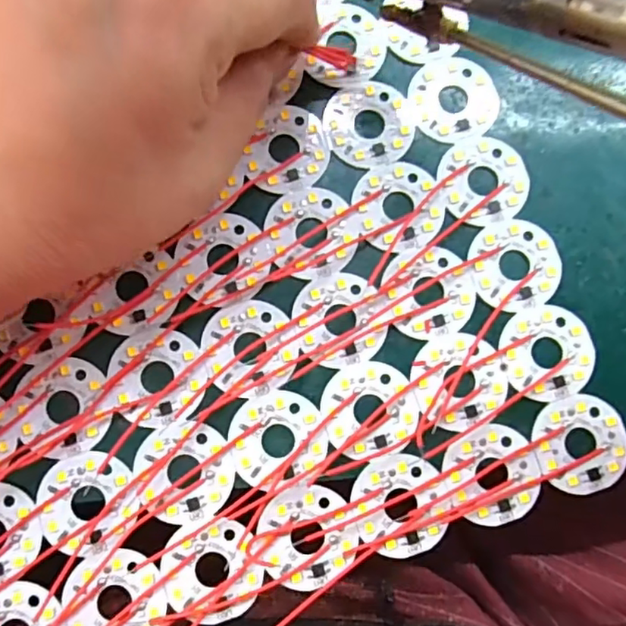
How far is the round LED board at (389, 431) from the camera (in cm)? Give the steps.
Edges: (320, 410), (419, 410)
Actual size ≈ 3.1 cm
Size in the image = 419 - 320 = 99 px
Focal length ≈ 570 px
Depth = focal length * actual size / size in the image = 570 * 3.1 / 99 = 17.8 cm
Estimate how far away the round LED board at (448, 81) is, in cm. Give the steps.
Edges: (407, 98), (499, 98)
Actual size ≈ 3.2 cm
Size in the image = 499 - 407 = 92 px
Depth = focal length * actual size / size in the image = 570 * 3.2 / 92 = 19.8 cm
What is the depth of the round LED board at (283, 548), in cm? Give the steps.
Edges: (306, 484), (306, 591)
Actual size ≈ 3.3 cm
Size in the image = 591 - 484 = 107 px
Depth = focal length * actual size / size in the image = 570 * 3.3 / 107 = 17.6 cm
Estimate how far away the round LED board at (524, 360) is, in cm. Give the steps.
Edges: (498, 347), (594, 347)
Actual size ≈ 3.1 cm
Size in the image = 594 - 498 = 96 px
Depth = focal length * actual size / size in the image = 570 * 3.1 / 96 = 18.4 cm
